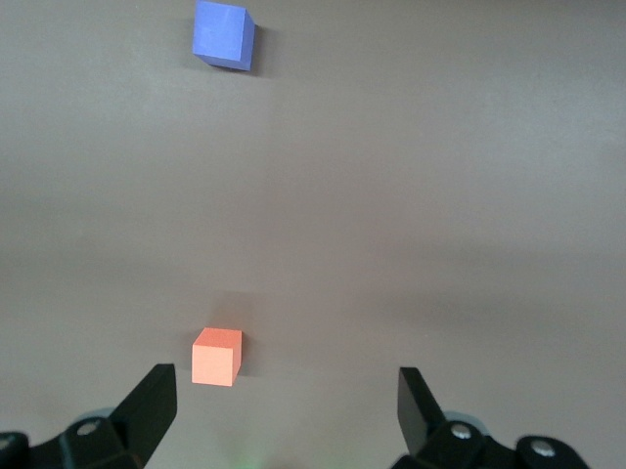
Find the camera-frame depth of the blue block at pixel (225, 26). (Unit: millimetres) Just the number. 447
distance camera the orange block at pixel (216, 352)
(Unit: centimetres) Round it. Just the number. 55
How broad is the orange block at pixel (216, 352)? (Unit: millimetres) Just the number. 72
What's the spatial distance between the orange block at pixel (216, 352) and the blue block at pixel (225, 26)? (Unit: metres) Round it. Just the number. 0.43
